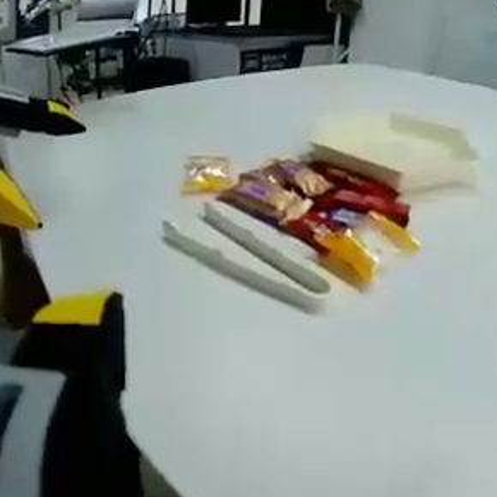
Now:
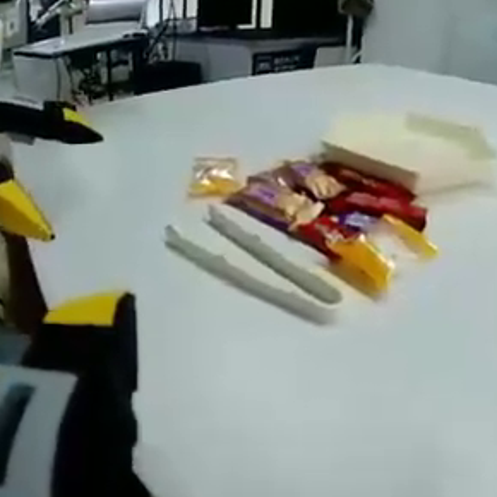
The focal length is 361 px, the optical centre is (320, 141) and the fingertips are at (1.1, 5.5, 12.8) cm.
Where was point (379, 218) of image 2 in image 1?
[365, 214]
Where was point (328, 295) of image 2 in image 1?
[317, 285]
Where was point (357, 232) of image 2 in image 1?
[344, 227]
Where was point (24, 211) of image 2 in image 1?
[12, 200]
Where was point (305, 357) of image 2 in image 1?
[297, 347]
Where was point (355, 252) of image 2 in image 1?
[342, 246]
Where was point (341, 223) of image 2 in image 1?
[329, 219]
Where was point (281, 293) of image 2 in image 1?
[273, 284]
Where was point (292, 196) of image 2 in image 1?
[282, 193]
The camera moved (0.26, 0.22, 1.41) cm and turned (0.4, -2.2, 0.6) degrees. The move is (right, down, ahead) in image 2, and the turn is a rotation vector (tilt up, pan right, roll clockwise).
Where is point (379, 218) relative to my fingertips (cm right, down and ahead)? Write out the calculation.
Match in image 1: (365, 214)
Lens distortion: small
With the camera's turn undone = (365, 214) rotated by (-0.4, 2.2, -0.6) degrees = (380, 216)
Shift in y = 216 - 218 = -2 px, too small to triangulate
Depth by eye ~ 28.5 cm
Right of the camera ~ 4.8 cm
Down from the camera ~ 6.3 cm
From the fingertips = (right, down, depth) - fingertips = (4.8, 6.3, 28.5) - (1.1, 5.5, 12.8) = (3.7, 0.8, 15.7) cm
Between the fingers? no
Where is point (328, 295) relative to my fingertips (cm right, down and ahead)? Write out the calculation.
Match in image 1: (317, 285)
Lens distortion: too large to triangulate
Depth by eye ~ 20.4 cm
Right of the camera ~ 0.5 cm
Down from the camera ~ 9.3 cm
From the fingertips = (right, down, depth) - fingertips = (0.5, 9.3, 20.4) - (1.1, 5.5, 12.8) = (-0.6, 3.8, 7.6) cm
Between the fingers? no
